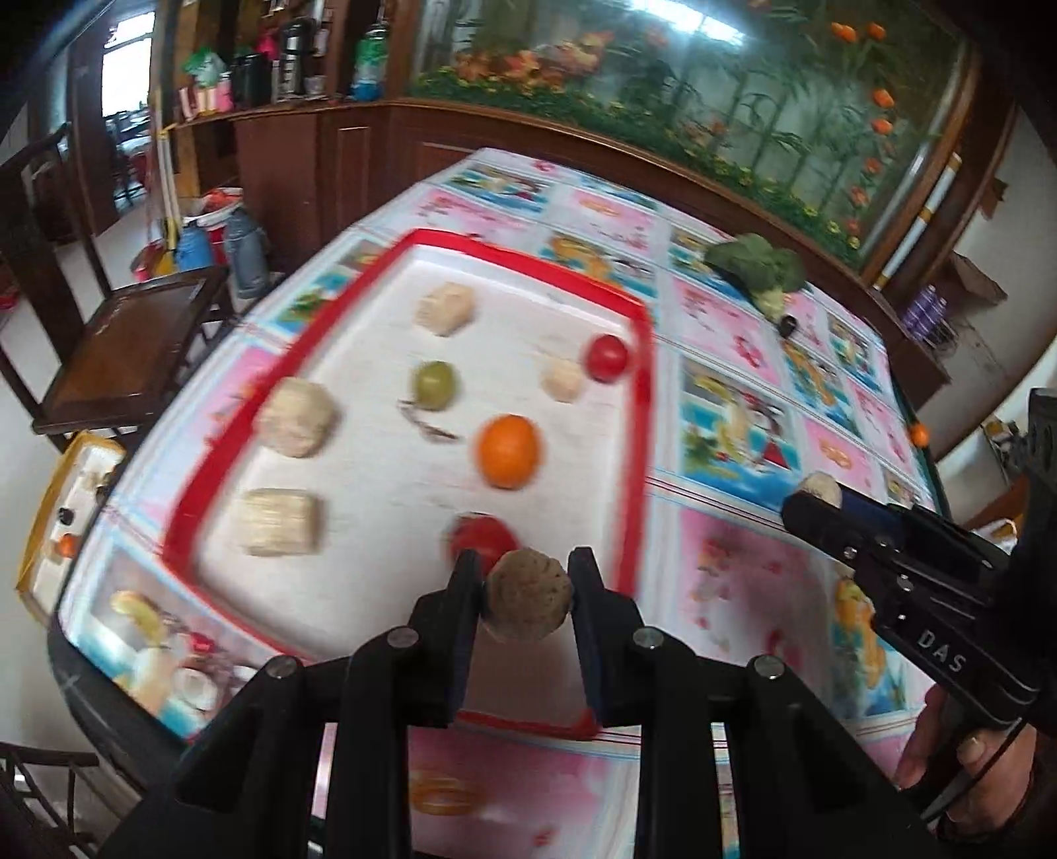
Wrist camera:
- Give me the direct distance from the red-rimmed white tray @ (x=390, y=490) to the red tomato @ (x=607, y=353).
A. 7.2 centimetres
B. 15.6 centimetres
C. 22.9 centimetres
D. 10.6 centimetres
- B
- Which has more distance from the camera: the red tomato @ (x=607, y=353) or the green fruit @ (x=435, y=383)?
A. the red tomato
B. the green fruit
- A
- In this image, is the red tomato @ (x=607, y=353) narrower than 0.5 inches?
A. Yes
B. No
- B
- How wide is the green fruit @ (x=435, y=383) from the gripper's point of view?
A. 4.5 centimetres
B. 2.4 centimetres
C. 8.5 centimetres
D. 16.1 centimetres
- B
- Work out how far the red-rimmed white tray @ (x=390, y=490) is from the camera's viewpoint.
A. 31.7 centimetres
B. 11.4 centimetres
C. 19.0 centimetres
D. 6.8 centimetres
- C
